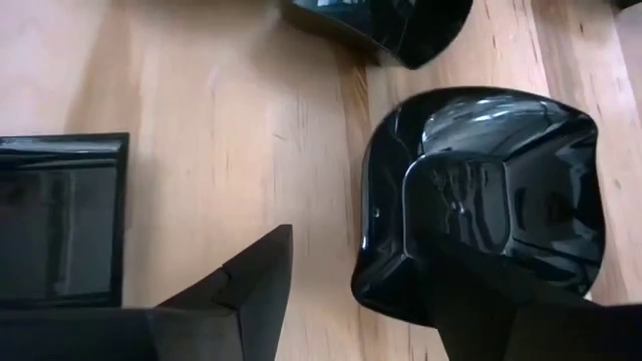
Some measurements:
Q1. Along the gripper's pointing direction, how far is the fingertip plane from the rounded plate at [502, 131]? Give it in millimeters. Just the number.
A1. 17

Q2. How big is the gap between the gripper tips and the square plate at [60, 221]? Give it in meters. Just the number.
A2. 0.101

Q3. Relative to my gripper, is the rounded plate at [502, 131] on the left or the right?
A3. right

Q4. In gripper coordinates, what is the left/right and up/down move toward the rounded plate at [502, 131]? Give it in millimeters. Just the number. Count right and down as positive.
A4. (51, -32)

